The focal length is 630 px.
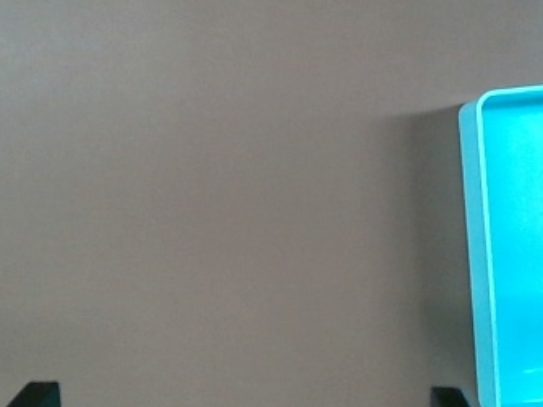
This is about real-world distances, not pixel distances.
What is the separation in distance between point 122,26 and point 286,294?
297 millimetres

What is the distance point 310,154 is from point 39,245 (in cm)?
27.7

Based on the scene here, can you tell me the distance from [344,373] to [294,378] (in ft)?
0.163

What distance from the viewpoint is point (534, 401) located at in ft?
2.032

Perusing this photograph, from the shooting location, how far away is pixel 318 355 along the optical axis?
621 mm

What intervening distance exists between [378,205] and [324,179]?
0.057m

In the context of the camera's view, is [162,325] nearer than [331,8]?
No

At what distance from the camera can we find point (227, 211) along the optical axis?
603mm

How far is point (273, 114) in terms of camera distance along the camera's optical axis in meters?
0.587

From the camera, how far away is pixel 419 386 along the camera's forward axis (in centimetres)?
62.1

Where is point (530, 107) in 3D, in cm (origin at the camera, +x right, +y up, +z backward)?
(24.3, 9.0, -57.5)

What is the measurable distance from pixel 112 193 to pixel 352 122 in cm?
23.8

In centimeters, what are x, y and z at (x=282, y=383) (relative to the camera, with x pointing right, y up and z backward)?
(1.2, -17.6, -62.7)

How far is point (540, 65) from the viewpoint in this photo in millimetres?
567

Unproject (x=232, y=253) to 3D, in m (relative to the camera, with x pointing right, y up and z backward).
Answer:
(-0.037, -0.048, -0.609)

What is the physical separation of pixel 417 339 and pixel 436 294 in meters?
0.049

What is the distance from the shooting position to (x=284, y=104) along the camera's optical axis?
58.5cm

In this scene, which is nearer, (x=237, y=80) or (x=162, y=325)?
(x=237, y=80)

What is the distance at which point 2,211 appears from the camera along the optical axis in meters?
0.614

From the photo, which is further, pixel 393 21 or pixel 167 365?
pixel 167 365

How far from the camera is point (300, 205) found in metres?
0.598
